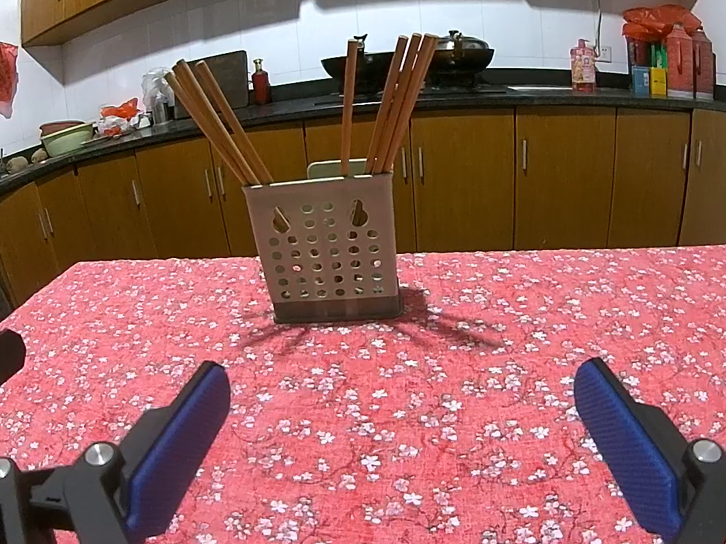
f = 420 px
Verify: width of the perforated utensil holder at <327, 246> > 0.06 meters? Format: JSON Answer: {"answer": true}
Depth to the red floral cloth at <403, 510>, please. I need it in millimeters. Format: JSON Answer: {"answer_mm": 211}
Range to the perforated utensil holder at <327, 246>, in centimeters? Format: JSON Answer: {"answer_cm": 37.7}
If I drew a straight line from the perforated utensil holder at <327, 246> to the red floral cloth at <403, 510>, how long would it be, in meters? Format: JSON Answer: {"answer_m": 0.237}
